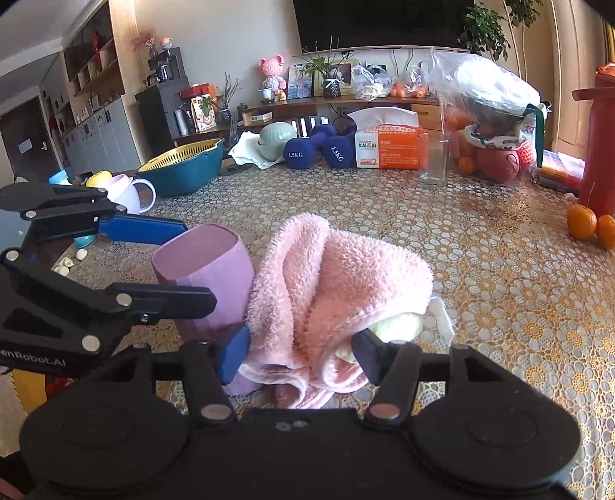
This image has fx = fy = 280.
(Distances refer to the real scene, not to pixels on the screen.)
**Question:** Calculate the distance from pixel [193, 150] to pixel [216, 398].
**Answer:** approximately 663 mm

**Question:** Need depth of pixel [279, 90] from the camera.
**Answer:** approximately 1847 mm

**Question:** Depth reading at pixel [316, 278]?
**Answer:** approximately 166 mm

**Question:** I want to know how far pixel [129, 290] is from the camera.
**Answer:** approximately 108 mm

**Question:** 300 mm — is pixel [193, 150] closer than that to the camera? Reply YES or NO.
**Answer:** NO

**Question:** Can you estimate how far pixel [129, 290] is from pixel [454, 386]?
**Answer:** approximately 125 mm

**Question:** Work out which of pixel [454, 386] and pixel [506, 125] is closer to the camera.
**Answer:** pixel [454, 386]

